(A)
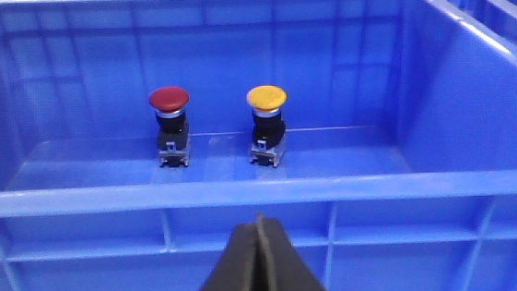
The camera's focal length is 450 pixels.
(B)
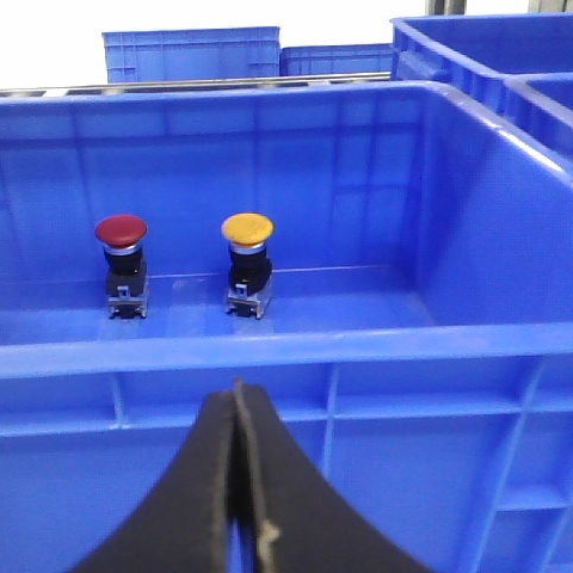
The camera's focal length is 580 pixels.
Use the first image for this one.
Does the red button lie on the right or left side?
Left.
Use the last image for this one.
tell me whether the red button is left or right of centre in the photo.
Left.
